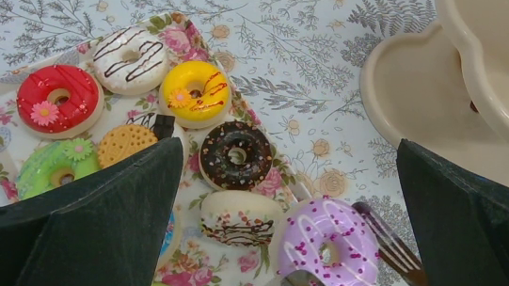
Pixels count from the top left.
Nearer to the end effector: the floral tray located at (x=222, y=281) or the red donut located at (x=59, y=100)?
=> The floral tray.
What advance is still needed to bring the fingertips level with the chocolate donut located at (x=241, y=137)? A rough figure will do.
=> 11 cm.
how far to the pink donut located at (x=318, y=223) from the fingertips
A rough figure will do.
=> 9 cm.
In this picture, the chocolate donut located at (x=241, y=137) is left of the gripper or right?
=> Left.
